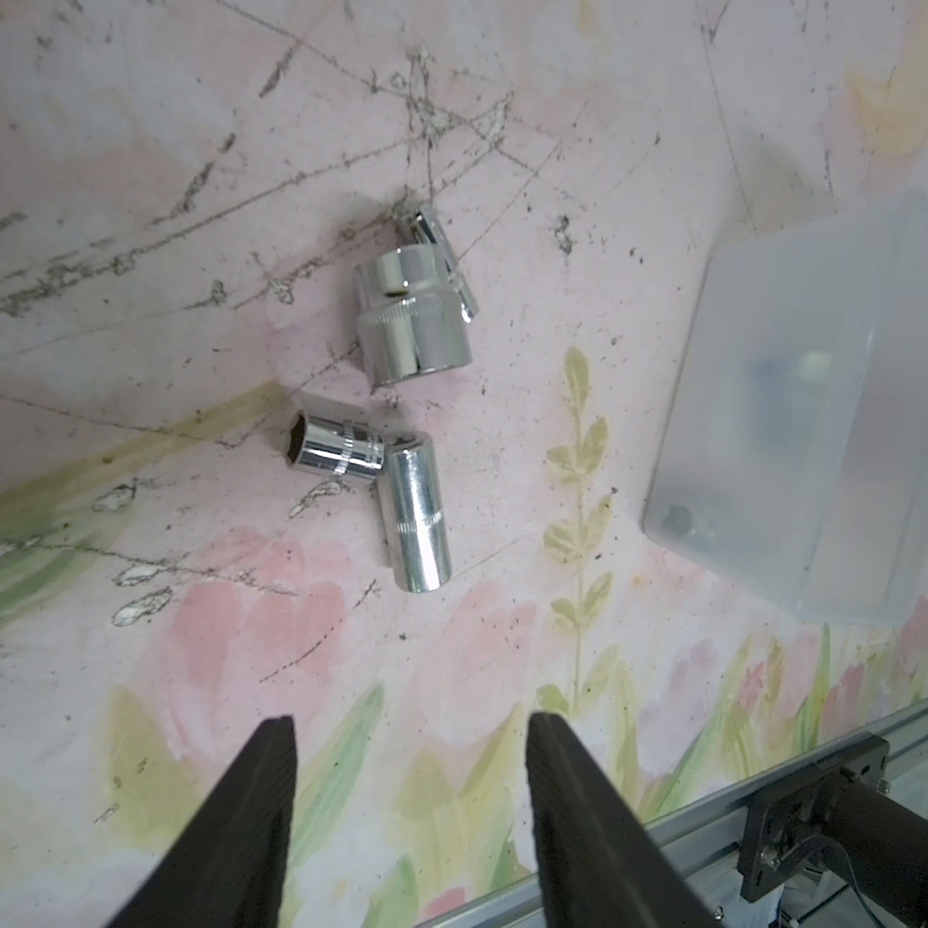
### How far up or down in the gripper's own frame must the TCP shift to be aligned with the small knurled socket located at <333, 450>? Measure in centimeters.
2.2 centimeters up.

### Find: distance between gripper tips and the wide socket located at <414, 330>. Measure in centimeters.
9.4 centimeters.

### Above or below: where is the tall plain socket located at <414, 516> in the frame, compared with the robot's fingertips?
Above.

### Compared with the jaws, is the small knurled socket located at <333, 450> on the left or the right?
Left.

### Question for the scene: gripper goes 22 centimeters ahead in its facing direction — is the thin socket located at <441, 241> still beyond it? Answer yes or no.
No.

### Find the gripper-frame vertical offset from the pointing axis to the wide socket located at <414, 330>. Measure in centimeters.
5.2 centimeters up.

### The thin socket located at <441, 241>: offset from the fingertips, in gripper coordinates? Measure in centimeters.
1.0 centimeters right; 7.0 centimeters up; 10.6 centimeters forward.

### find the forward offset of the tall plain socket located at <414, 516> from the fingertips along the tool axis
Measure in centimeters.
7.4 centimeters.

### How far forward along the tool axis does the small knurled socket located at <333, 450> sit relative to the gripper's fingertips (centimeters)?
7.0 centimeters.

